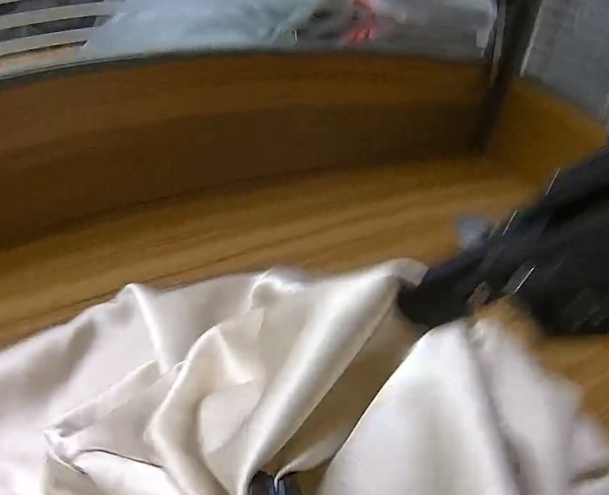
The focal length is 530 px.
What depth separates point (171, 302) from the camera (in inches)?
12.09

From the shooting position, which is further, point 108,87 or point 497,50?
point 497,50

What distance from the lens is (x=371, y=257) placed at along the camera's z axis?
0.417 meters

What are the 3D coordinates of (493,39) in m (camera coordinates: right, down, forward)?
(0.210, -0.242, 0.549)

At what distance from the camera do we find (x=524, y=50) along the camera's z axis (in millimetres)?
550

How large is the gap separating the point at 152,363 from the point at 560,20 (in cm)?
53.8

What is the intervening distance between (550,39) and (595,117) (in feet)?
0.327

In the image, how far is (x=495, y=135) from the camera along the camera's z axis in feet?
2.003

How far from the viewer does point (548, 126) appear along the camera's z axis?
0.550 metres

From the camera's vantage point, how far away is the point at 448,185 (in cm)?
54.5

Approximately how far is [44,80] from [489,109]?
0.477m

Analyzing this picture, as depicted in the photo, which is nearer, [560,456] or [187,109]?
[560,456]

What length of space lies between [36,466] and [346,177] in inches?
15.22

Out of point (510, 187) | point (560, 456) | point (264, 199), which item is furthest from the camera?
point (510, 187)

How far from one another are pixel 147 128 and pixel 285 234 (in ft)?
0.445

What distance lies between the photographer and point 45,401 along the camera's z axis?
246 mm

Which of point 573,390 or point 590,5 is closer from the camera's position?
point 573,390

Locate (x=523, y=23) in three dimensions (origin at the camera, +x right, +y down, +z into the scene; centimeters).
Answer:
(24.2, -26.0, 53.1)

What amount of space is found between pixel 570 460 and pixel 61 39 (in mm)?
427

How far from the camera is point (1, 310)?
0.305 m

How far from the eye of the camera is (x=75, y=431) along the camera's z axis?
197 millimetres

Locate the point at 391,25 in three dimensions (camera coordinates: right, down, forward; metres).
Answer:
(0.084, -0.216, 0.481)

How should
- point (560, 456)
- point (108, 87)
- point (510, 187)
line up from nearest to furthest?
point (560, 456) < point (108, 87) < point (510, 187)
